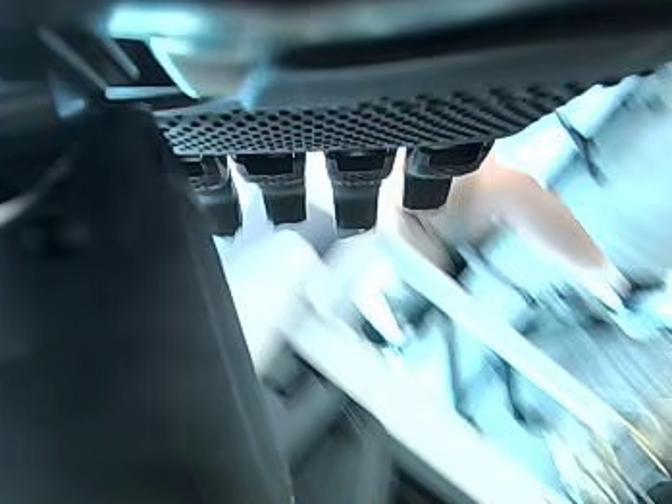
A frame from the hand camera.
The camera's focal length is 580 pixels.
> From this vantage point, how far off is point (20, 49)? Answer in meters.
Point (20, 49) is at a depth of 0.052 meters.
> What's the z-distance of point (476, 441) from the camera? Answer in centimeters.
Seen from the camera, point (476, 441) lies at a depth of 53.1 centimeters.
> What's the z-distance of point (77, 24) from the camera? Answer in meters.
From where the picture was taken, point (77, 24) is about 0.051 meters away.
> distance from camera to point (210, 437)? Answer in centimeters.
The camera sees point (210, 437) at a depth of 6.4 centimeters.
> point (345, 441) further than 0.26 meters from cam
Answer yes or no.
Yes.
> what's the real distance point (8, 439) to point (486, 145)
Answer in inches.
The distance separating point (8, 439) and point (486, 145) is roughly 3.5 inches.
